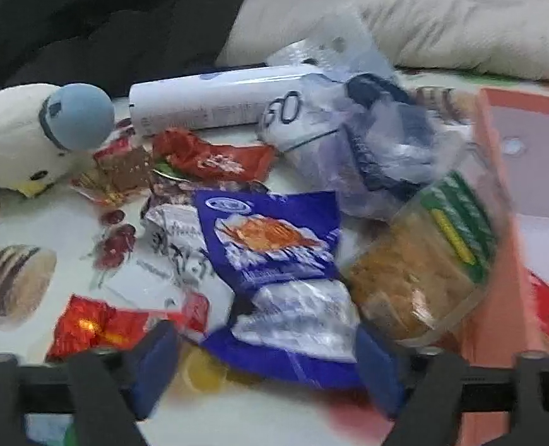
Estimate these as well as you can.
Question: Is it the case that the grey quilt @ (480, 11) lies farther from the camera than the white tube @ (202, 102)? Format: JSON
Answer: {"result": true}

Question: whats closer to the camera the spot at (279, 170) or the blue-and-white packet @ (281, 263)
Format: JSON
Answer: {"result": "blue-and-white packet @ (281, 263)"}

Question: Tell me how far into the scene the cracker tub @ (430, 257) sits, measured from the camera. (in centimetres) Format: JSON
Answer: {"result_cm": 27.9}

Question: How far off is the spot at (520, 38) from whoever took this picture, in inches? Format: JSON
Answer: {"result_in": 21.1}

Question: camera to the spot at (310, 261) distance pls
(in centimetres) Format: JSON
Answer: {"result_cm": 31.7}

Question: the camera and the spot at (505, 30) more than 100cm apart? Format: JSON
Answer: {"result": false}

